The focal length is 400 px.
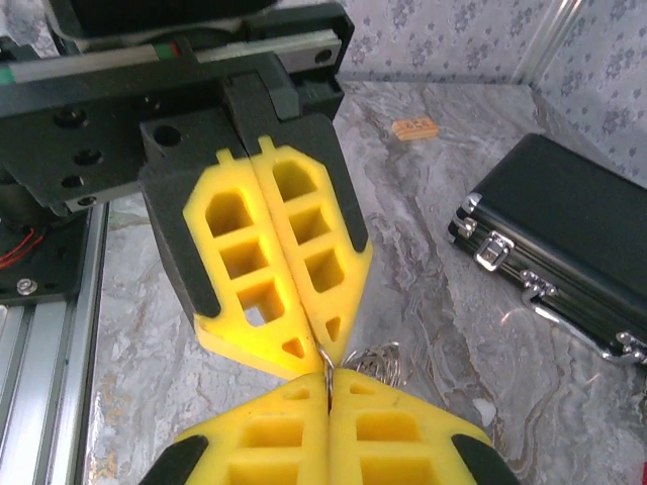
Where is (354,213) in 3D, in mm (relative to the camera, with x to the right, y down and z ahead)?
(8, -8, 111)

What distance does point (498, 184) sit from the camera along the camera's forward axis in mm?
408

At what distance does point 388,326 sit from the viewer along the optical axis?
35.5 centimetres

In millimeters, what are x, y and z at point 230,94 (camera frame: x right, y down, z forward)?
(-24, -38, 101)

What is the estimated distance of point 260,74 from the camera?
0.107 meters

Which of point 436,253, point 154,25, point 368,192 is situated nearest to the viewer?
point 154,25

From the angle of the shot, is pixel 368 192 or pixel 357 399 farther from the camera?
pixel 368 192

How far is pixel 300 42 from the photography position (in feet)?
0.396

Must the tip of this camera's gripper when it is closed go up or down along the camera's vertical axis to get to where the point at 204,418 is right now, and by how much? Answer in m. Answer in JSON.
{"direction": "down", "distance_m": 0.091}

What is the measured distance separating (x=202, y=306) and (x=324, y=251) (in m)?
0.034

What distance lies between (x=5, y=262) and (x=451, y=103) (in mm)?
625

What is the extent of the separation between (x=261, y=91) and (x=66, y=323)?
0.300m

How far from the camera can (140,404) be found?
0.920 ft

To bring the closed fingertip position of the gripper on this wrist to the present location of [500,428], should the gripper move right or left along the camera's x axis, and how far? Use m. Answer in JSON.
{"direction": "right", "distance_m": 0.138}

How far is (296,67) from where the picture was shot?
0.127 m

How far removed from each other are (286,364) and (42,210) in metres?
0.335

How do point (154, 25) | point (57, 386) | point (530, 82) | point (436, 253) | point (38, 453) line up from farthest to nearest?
point (530, 82)
point (436, 253)
point (57, 386)
point (38, 453)
point (154, 25)

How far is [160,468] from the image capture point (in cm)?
5.6

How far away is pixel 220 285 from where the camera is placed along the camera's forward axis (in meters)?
0.094

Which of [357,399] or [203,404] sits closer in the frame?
[357,399]

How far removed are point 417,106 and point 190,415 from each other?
1.770ft

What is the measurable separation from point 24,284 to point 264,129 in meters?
0.315

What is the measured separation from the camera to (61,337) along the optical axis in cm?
30.4

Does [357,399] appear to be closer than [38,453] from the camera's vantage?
Yes

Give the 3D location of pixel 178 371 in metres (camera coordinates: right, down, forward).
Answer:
(-0.112, 0.098, 0.300)

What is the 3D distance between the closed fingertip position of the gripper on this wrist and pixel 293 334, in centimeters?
1.7

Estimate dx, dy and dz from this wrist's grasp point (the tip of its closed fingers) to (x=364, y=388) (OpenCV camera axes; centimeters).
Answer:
(0.7, -0.5, -1.2)
